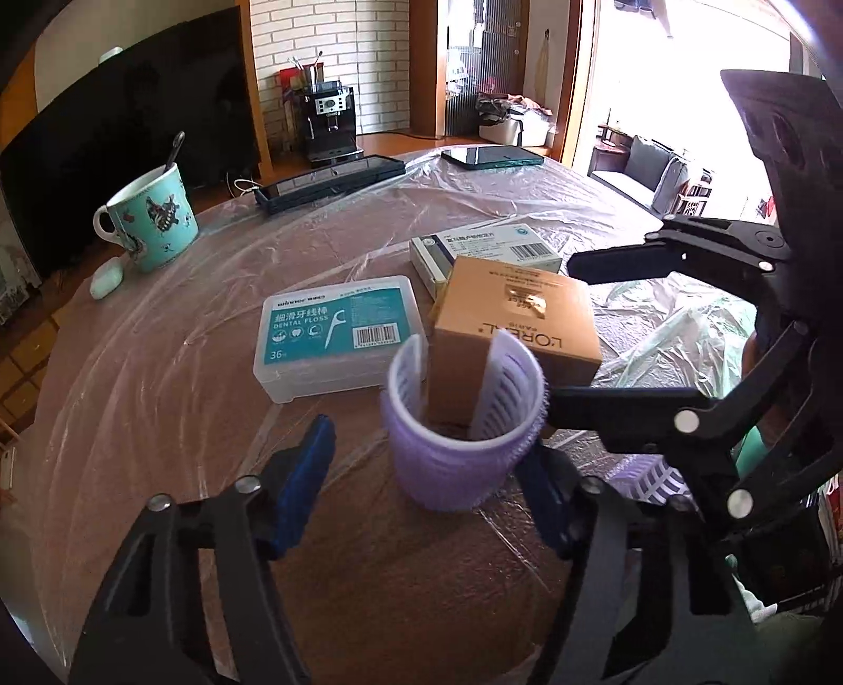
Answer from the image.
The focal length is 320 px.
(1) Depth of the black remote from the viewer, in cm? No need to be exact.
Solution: 29 cm
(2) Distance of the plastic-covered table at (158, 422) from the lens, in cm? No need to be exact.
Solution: 13 cm
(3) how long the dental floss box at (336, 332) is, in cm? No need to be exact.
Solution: 8 cm
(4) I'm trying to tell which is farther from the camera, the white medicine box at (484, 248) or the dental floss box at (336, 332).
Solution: the white medicine box
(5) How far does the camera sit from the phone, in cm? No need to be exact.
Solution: 37 cm
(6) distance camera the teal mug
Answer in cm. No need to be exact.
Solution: 20 cm
